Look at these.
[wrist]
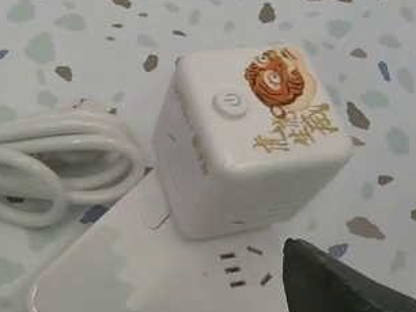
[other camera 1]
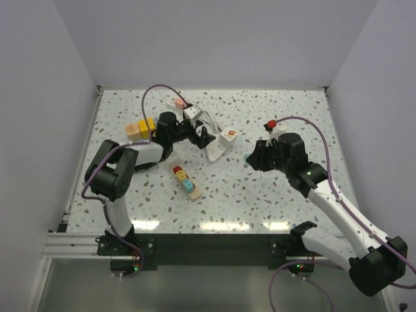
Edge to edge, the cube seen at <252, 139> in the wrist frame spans 7.6 cm.
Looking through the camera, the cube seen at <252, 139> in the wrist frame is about 18.2 cm away.
